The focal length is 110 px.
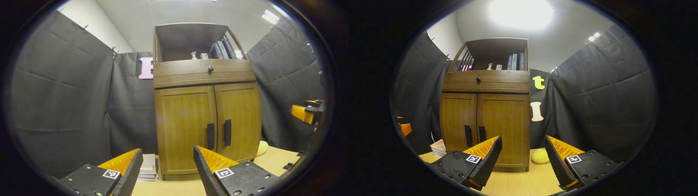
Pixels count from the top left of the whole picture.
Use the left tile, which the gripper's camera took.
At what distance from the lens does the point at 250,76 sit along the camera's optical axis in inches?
19.55

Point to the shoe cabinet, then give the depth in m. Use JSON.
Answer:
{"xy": [207, 115], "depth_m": 0.473}

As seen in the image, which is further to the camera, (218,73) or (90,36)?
(90,36)

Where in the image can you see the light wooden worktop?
(170,194)

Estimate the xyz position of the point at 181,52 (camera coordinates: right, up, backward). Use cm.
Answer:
(7.0, 50.8, -95.5)

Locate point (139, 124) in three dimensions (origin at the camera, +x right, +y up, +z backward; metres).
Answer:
(-0.356, -0.317, -1.015)

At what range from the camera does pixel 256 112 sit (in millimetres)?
458

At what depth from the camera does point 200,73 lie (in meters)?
0.525

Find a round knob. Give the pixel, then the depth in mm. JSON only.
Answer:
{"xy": [210, 69], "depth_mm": 499}

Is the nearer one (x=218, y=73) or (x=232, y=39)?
(x=218, y=73)

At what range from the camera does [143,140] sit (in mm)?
990

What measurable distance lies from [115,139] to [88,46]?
1148 millimetres

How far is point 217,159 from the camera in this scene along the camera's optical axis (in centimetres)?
9.9

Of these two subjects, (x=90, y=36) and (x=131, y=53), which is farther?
(x=131, y=53)

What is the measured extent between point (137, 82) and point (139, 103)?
0.932 feet

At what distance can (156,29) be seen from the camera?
711 millimetres

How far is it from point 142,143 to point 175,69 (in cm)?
90.6

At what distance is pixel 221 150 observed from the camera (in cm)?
43.3

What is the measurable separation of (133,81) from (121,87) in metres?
0.157

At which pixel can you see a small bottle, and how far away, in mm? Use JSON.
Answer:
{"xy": [194, 55], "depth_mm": 806}

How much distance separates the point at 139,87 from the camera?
1132 millimetres
